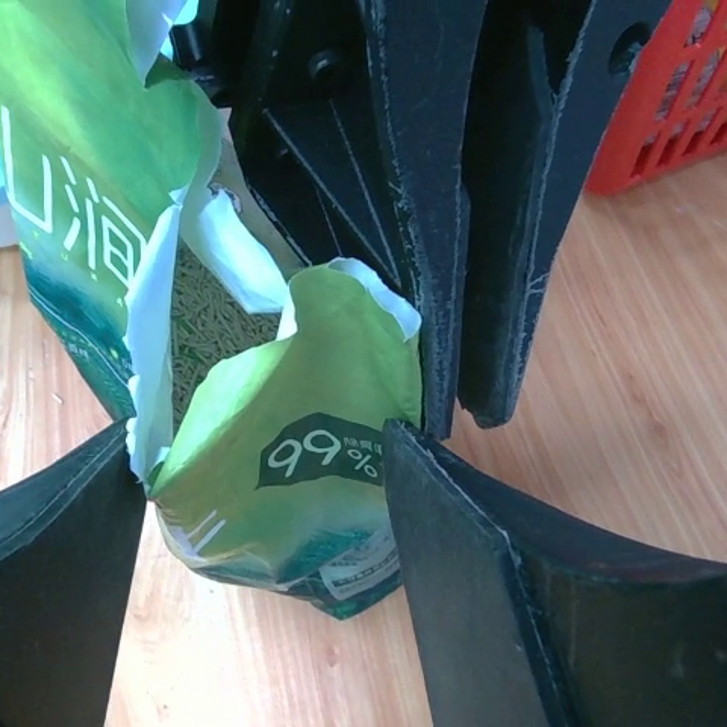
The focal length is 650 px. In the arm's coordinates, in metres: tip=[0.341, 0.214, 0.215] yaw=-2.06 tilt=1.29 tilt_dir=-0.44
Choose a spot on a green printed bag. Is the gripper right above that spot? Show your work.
Green printed bag: at (241, 349)
Spot straight below the gripper: (247, 438)
Error right in the image ~ 0.004 m
Error up in the image ~ 0.012 m
Image right, in the arm's axes = (cos(yaw), sin(yaw)) = (cos(-2.06), sin(-2.06)) = (-0.470, -0.883)
Image up, in the arm's axes = (-sin(yaw), cos(yaw)) = (0.883, -0.470)
Move = error right * image right + error up * image up = 0.004 * (-0.470, -0.883) + 0.012 * (0.883, -0.470) = (0.009, -0.009) m
Target = tip + move = (0.341, 0.214) + (0.009, -0.009) = (0.350, 0.205) m
Length of the move = sqrt(0.009**2 + (-0.009)**2) = 0.013 m
Lined up (within 0.02 m)? 0.013 < 0.02, so yes
